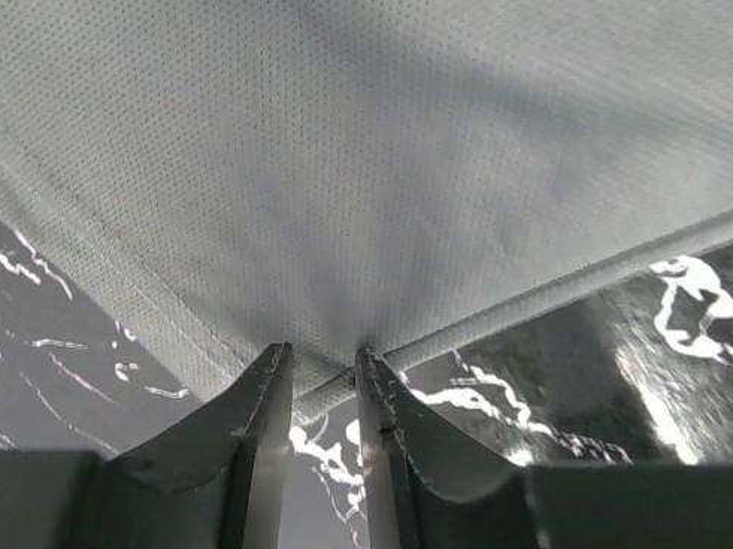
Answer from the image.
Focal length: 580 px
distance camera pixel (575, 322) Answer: Somewhere near 14.4 centimeters.
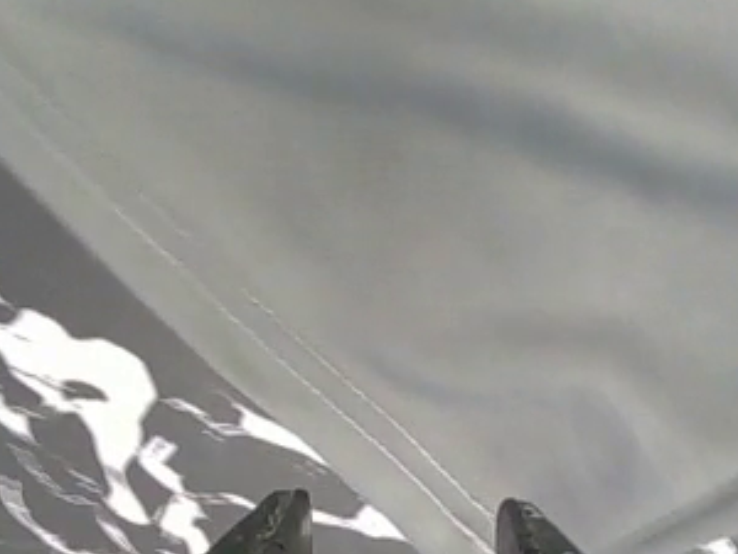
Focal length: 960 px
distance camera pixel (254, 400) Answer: Somewhere near 21.0 centimeters.
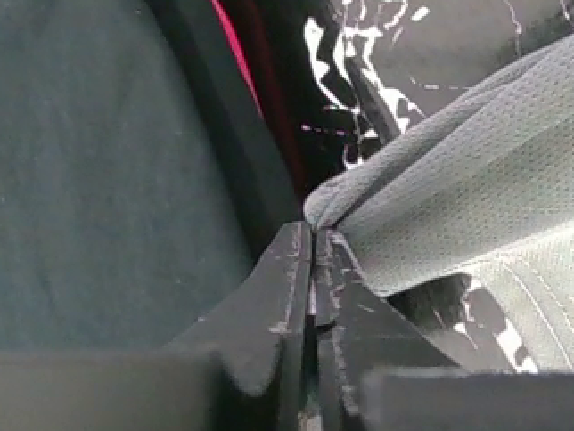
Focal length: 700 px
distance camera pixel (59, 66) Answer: Somewhere near 26.4 centimeters.
